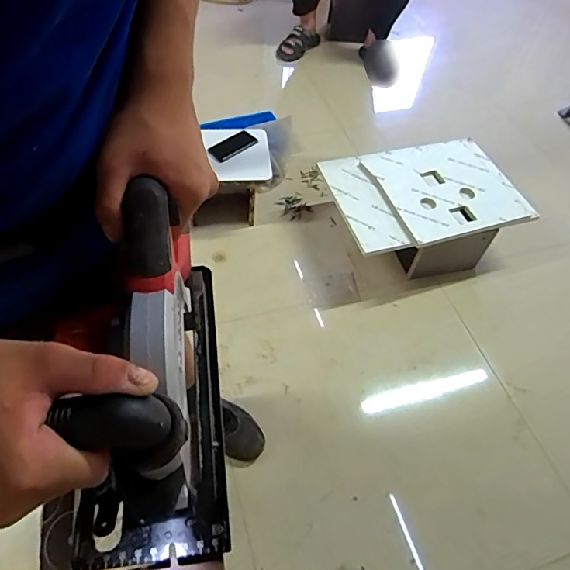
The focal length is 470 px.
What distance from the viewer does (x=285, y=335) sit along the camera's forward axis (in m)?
1.46

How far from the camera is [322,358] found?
143.4 centimetres

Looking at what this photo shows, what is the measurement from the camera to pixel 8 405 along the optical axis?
232 millimetres

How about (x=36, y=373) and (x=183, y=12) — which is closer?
(x=36, y=373)

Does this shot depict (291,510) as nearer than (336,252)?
Yes

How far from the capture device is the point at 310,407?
53.49 inches

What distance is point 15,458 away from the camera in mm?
221

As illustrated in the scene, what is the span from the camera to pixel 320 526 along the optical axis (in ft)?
3.94

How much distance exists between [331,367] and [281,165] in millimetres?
815

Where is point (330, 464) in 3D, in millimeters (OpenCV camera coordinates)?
(116, 459, 1279)

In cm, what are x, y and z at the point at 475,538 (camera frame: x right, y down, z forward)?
(45.6, 60.4, 122.7)

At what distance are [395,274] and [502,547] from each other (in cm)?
78.1

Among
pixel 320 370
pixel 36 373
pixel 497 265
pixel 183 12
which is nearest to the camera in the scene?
pixel 36 373

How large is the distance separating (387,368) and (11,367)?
1287 millimetres

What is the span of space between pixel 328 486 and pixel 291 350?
1.223ft

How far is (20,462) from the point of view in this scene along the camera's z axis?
22.2 centimetres

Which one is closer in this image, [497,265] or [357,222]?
[357,222]

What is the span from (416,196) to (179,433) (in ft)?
4.52

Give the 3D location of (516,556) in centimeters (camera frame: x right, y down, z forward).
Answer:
(53.2, 62.2, 118.9)

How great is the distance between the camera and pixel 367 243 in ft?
4.60

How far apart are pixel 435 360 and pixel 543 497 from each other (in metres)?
0.41

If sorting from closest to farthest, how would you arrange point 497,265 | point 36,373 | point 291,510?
point 36,373 → point 291,510 → point 497,265

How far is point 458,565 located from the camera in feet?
3.95
